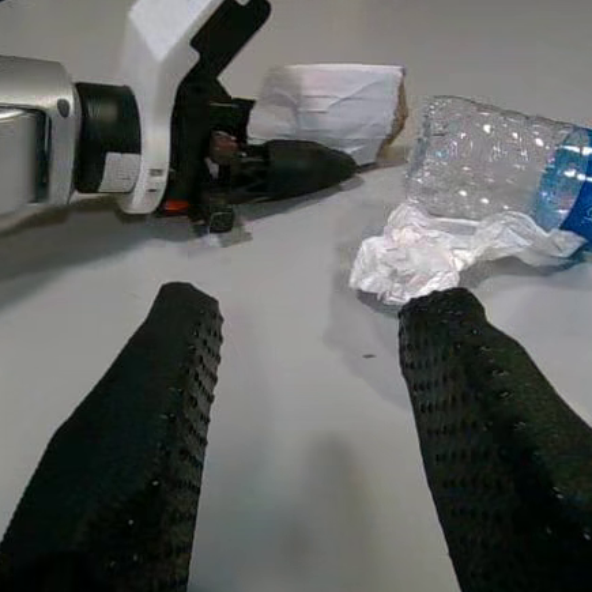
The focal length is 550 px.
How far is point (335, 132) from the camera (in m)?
0.27
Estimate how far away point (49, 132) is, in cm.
20.2
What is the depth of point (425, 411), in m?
0.09
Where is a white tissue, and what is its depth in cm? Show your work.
Pixel: (336, 105)
Edges: (260, 95), (396, 118)
Apparent span = √((396 − 260)² + (118 − 95)²) = 138 px
True span ≈ 6.8 cm
Distance = focal length × true span / apparent span = 550 × 6.8 / 138 = 27.1 cm
